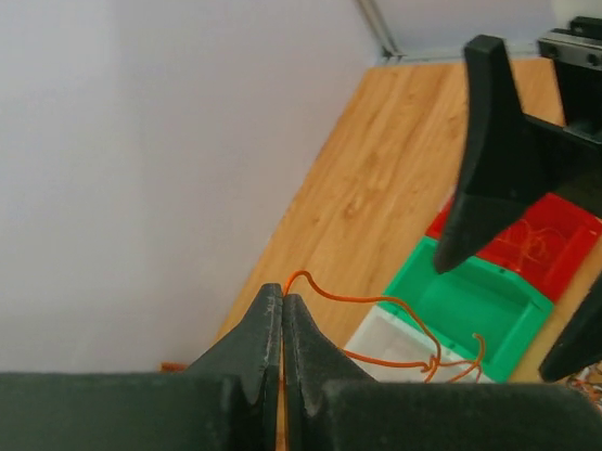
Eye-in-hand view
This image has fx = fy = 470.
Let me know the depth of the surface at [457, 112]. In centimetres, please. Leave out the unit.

86.6

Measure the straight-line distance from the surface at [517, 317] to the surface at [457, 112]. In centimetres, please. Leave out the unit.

41.0

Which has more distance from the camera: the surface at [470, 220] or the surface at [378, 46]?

surface at [378, 46]

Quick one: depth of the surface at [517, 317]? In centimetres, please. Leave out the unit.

61.7

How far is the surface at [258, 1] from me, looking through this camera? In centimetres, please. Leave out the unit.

83.4

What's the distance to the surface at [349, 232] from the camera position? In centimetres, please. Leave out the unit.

85.0

